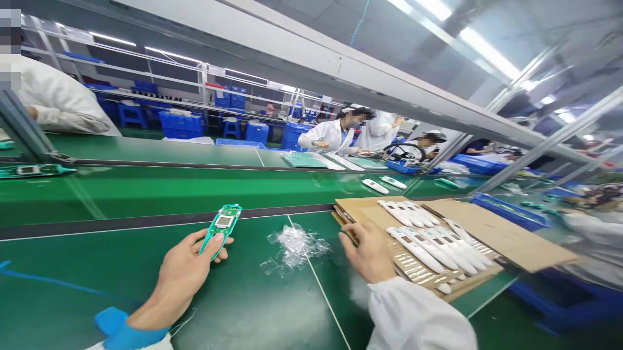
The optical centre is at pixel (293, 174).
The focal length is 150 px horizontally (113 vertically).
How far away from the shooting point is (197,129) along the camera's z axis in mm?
2532

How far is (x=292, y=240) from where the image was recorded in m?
0.37

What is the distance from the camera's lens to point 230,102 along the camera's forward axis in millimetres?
5269

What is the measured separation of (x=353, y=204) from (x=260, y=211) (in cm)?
30.4

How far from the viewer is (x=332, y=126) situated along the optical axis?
1239 millimetres

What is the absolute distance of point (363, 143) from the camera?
1.61 meters

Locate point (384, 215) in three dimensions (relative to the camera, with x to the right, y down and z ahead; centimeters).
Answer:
(28.2, 16.8, 46.9)

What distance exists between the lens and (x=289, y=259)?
0.32 metres

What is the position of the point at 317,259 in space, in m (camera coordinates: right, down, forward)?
(0.052, 0.252, 0.338)

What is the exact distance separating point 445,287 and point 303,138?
113.5cm

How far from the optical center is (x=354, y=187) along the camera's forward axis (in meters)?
1.93

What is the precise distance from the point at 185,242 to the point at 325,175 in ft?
4.70

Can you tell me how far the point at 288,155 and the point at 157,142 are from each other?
143.2cm

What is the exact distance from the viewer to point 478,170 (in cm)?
202.9

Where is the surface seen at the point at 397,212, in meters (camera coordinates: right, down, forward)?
(0.337, 0.165, 0.490)

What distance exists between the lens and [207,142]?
1.85 meters
